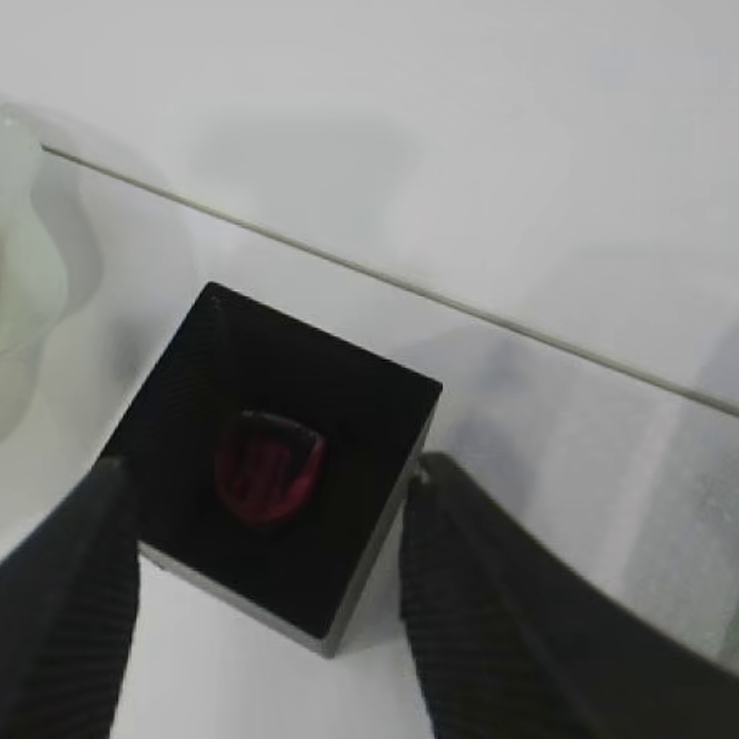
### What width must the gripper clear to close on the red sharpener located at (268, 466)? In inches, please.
Probably around 1.5 in.

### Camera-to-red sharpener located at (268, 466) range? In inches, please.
The red sharpener located at (268, 466) sits about 11.7 in away.

